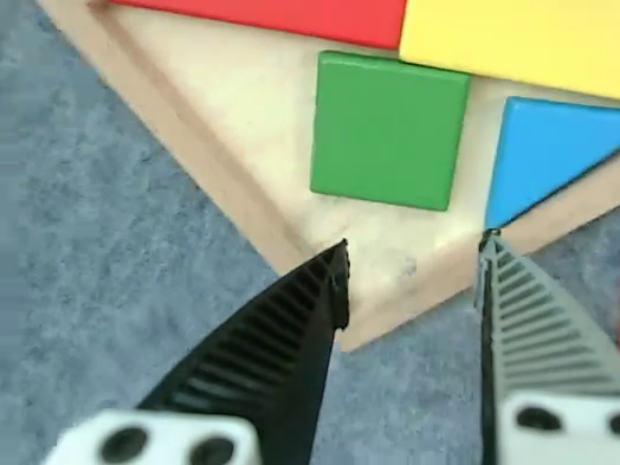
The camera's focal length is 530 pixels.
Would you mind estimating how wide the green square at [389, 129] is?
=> 3.5 cm
